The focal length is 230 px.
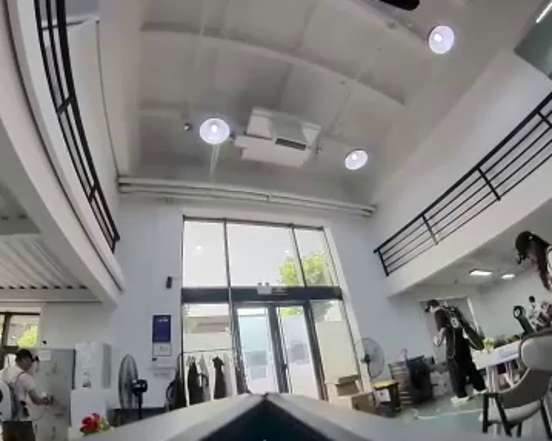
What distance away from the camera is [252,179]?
5431 mm

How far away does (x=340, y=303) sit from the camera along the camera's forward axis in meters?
4.762

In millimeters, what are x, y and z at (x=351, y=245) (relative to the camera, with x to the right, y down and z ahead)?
(1841, 554, 5549)

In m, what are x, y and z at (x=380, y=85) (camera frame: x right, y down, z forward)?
(2.166, -2.921, 4.600)

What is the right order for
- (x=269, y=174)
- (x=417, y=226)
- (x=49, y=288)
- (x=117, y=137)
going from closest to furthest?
(x=49, y=288), (x=117, y=137), (x=417, y=226), (x=269, y=174)

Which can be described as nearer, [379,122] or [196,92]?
[196,92]

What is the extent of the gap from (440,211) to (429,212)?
13.30 inches

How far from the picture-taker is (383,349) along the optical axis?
4.062 meters

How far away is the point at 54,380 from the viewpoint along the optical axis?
5.649 ft

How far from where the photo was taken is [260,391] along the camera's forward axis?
3124 millimetres

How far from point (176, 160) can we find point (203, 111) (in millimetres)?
1256

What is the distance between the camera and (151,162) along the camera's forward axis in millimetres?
4805

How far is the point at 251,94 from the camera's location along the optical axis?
4.374m

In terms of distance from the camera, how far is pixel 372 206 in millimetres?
6102

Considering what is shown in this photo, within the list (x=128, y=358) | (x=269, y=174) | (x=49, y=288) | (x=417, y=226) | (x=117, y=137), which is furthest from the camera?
(x=269, y=174)

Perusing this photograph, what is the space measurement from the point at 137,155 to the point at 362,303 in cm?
561.6

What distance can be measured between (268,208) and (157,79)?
335.9 cm

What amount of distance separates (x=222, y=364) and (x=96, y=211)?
295.3 cm

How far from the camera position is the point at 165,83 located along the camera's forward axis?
3791 mm

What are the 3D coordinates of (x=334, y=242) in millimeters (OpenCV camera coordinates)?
(1377, 477, 5407)

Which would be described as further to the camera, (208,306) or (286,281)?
(286,281)

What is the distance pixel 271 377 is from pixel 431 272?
374.0 cm

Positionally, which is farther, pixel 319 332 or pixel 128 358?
pixel 319 332
